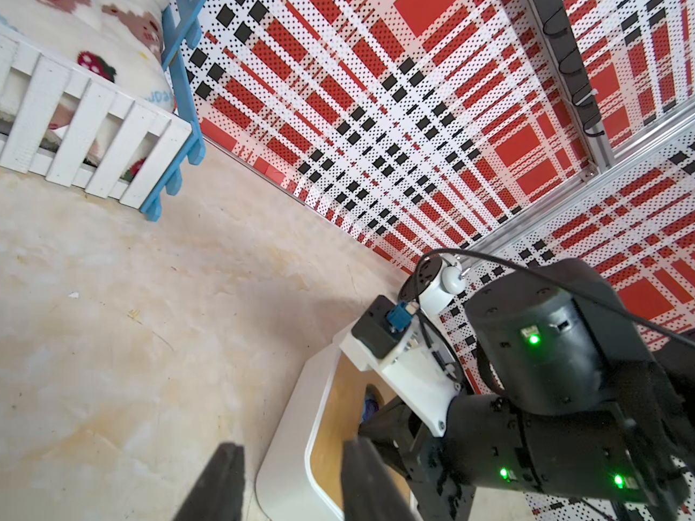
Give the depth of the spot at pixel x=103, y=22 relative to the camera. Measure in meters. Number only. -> 0.303
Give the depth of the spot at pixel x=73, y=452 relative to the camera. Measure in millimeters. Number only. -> 197
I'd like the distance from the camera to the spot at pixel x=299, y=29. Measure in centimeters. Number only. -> 51.9
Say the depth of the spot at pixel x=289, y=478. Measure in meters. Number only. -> 0.262
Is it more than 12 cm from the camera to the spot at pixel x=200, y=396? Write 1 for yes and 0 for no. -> 1
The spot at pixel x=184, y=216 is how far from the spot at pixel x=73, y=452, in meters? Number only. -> 0.253
